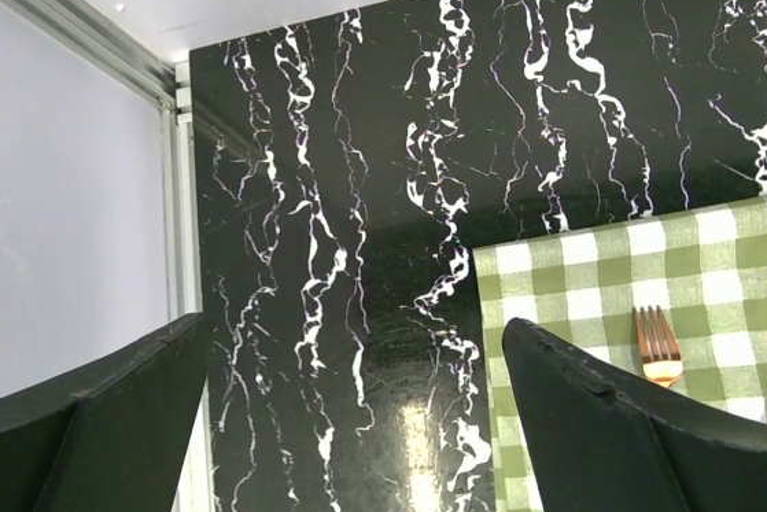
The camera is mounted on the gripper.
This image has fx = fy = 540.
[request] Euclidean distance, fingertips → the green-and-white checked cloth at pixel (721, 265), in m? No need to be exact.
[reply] 0.38
